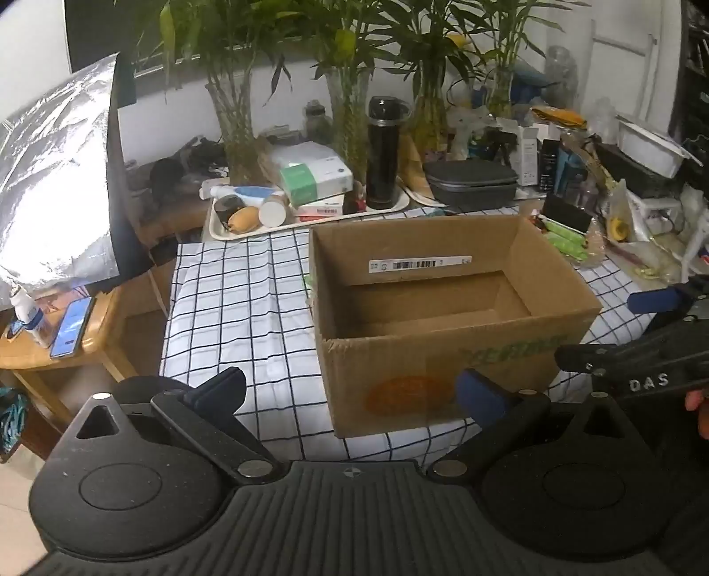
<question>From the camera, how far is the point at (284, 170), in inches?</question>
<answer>25.8 inches</answer>
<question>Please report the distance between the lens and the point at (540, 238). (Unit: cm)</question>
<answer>33.4 centimetres</answer>
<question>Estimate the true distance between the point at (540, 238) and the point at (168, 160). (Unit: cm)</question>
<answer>105.7 centimetres</answer>
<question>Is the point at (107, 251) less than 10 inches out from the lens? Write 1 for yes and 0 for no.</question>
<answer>0</answer>
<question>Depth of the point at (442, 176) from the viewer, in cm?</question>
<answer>66.4 centimetres</answer>
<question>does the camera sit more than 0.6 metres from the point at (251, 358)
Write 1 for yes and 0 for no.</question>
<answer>0</answer>
